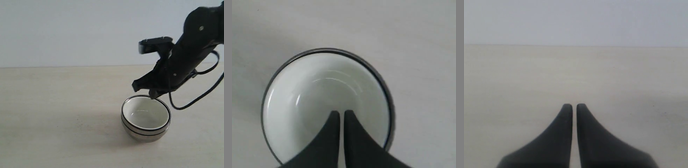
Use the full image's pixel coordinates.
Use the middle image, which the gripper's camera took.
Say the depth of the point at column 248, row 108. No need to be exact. about 0.27 metres
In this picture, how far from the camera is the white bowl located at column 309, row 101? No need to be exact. about 0.22 metres
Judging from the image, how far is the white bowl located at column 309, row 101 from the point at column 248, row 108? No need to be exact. about 0.11 metres
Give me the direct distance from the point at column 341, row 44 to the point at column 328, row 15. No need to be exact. about 0.05 metres
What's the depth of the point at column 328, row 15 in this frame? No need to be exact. about 0.27 metres
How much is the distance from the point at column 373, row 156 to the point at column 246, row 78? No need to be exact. about 0.26 metres
